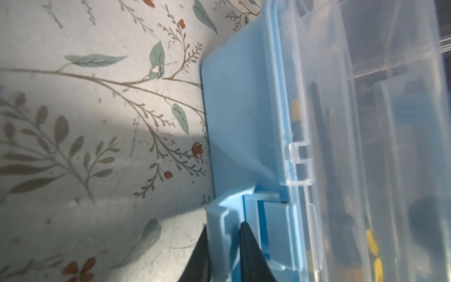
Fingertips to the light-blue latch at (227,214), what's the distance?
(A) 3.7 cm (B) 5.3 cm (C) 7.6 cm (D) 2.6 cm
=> D
